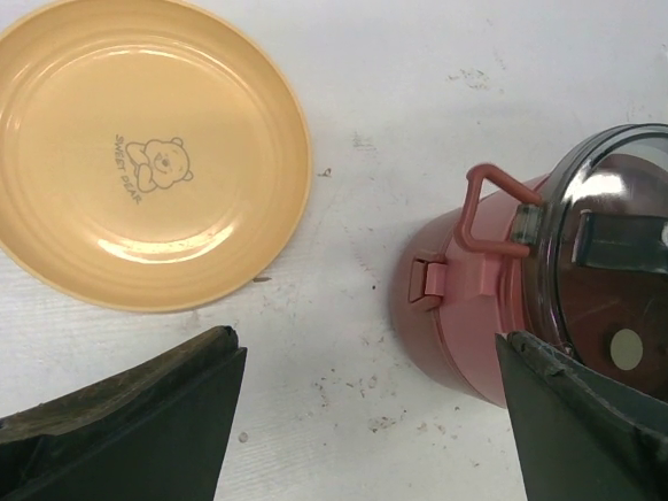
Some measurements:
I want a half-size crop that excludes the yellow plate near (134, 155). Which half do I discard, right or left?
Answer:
left
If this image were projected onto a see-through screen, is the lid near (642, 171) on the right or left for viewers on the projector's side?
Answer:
right
